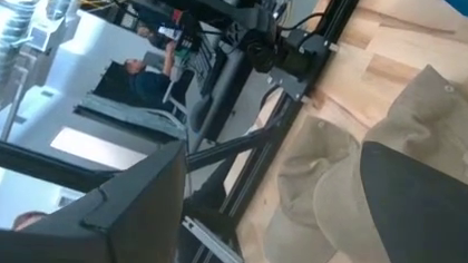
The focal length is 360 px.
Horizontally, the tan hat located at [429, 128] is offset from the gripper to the right.
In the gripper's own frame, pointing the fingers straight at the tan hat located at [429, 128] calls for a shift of 16.8 centimeters to the right and 9.4 centimeters down.
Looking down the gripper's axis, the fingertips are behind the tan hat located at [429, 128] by 21.5 centimeters.
